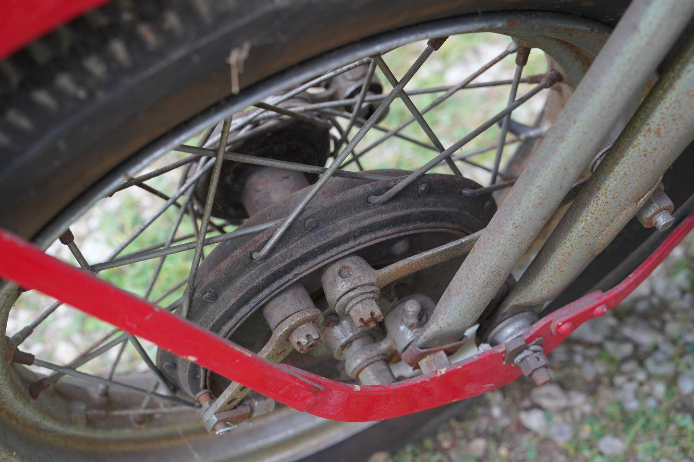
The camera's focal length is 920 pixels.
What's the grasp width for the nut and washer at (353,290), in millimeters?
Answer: Maybe 31 millimeters.
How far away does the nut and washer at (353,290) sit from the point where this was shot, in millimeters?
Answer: The nut and washer at (353,290) sits about 537 millimeters away.
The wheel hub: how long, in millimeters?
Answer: Estimated 218 millimeters.
